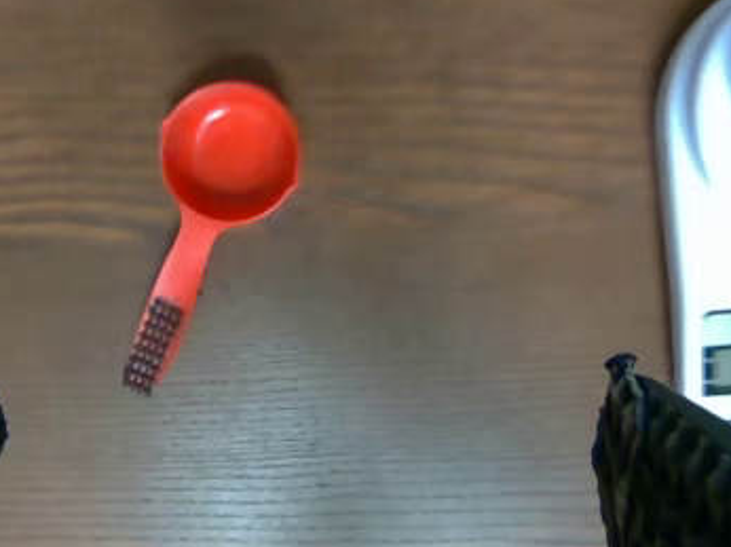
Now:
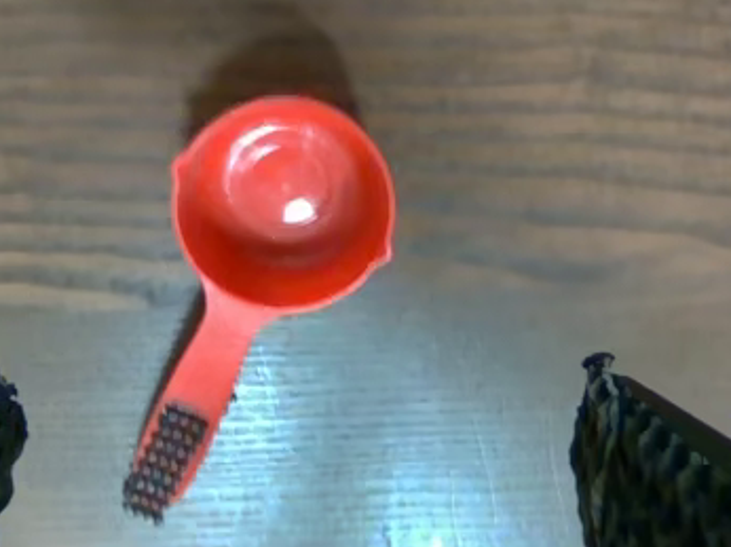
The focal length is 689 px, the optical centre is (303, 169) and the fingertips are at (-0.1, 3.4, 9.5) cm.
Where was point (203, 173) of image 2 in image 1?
[178, 134]
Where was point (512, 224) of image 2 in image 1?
[394, 180]
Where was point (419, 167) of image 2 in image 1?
[327, 142]
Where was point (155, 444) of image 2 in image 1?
[147, 331]
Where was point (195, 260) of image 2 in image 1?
[173, 191]
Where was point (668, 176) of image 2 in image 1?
[499, 145]
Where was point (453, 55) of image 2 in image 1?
[347, 68]
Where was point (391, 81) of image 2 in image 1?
[307, 85]
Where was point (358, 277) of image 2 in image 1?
[279, 199]
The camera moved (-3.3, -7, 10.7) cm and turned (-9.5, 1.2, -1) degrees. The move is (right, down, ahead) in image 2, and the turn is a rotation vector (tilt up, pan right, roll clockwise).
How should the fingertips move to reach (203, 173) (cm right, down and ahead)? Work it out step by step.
In image 1: (178, 134)
Lens distortion: small
With the camera's turn undone = (178, 134) rotated by (9.5, -1.2, 1) degrees = (162, 15)
Disparity in y = 15 - 173 = -158 px
Pixels from centre = 15 - 169 = -154 px
Depth = (focal length * move down - pixels from centre * move ahead) / disparity = (689 * (-7) - (-154) * 10.7) / (-158) = (-4823 - (-1647.8)) / (-158) = -3175.2 / (-158) = 20.1 cm
Right of the camera = (x - centre x) * depth / focal length = (203 - 303) * 20.1 / 689 = -2.9 cm
Down from the camera = (y - centre y) * depth / focal length = (173 - 169) * 20.1 / 689 = 0.1 cm
From the fingertips = (right, down, depth) - fingertips = (-2.9, 0.1, 20.1) - (-0.1, 3.4, 9.5) = (-2.8, -3.3, 10.6) cm
Between the fingers? no
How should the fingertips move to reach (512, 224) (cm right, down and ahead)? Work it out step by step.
In image 1: (394, 180)
Lens distortion: small
With the camera's turn undone = (394, 180) rotated by (9.5, -1.2, 1) degrees = (381, 67)
Disparity in y = 67 - 224 = -157 px
Pixels from centre = 67 - 169 = -102 px
Depth = (focal length * move down - pixels from centre * move ahead) / disparity = (689 * (-7) - (-102) * 10.7) / (-157) = (-4823 - (-1091.4)) / (-157) = -3731.6 / (-157) = 23.8 cm
Right of the camera = (x - centre x) * depth / focal length = (512 - 303) * 23.8 / 689 = 7.2 cm
Down from the camera = (y - centre y) * depth / focal length = (224 - 169) * 23.8 / 689 = 1.9 cm
From the fingertips = (right, down, depth) - fingertips = (7.2, 1.9, 23.8) - (-0.1, 3.4, 9.5) = (7.3, -1.5, 14.3) cm
Between the fingers? no
